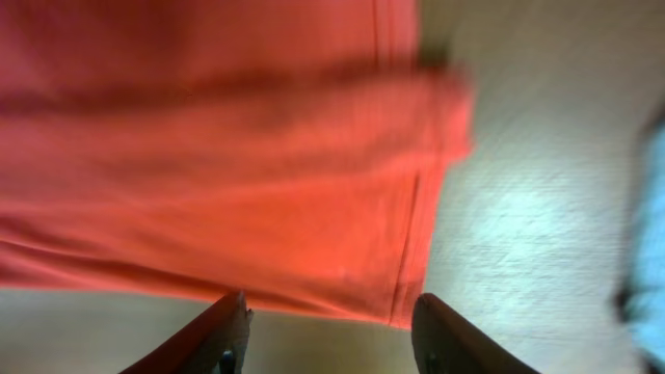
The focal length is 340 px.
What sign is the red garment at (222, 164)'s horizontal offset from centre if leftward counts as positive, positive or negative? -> positive
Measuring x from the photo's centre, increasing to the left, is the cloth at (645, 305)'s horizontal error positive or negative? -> negative
